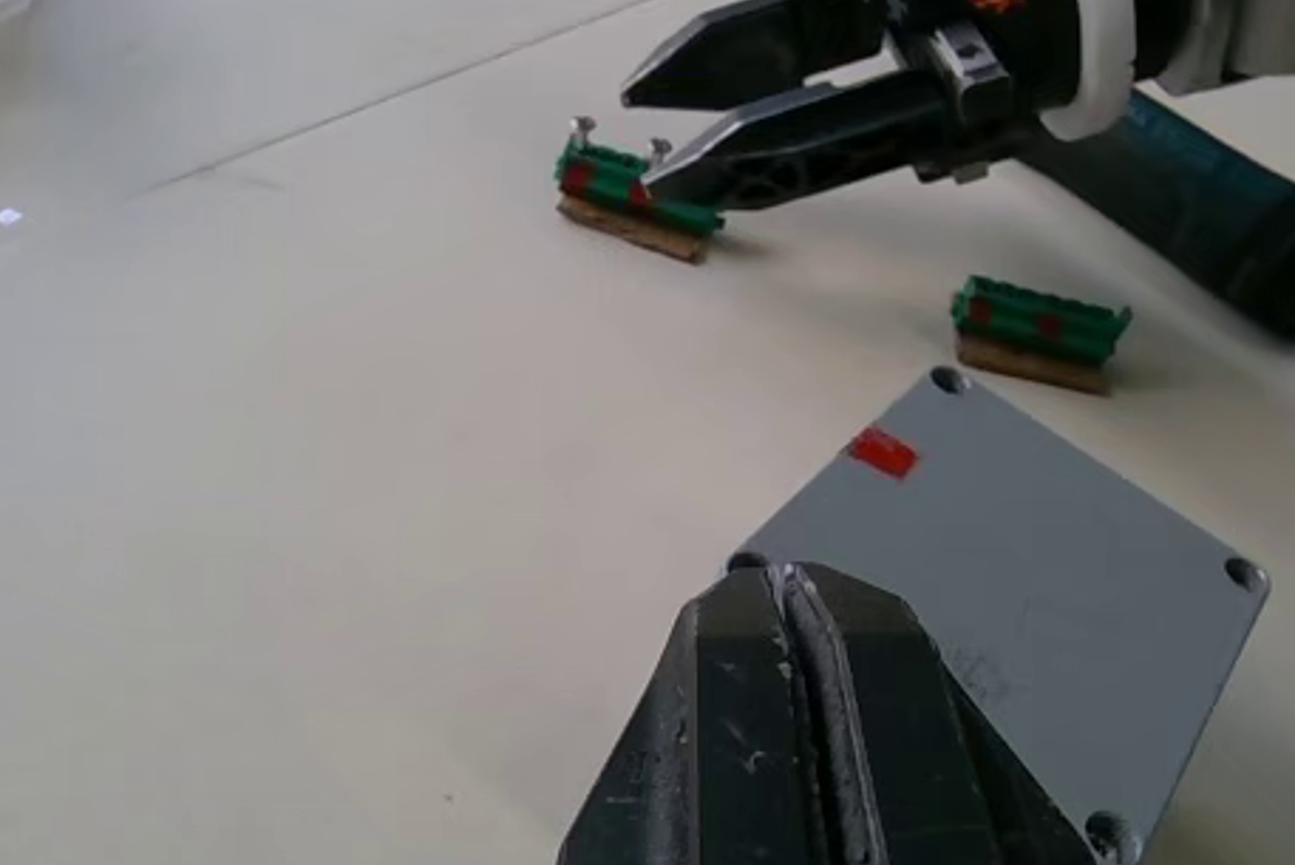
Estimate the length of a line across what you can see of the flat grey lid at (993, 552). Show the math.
Physical size ~ 7.4 cm
Edge pixels: (860, 433), (1198, 735)
Size in the image = sqrt((1198 - 860)**2 + (735 - 433)**2) = 453 px
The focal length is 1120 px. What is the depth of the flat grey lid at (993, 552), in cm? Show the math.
Depth = focal length * physical size / size in the image = 1120 * 7.4 / 453 = 18.3 cm
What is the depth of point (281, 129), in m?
0.314
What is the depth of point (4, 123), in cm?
28.7
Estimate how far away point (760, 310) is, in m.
0.307
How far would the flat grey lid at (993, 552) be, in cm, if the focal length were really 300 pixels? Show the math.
Depth = focal length * physical size / size in the image = 300 * 7.4 / 453 = 4.9 cm
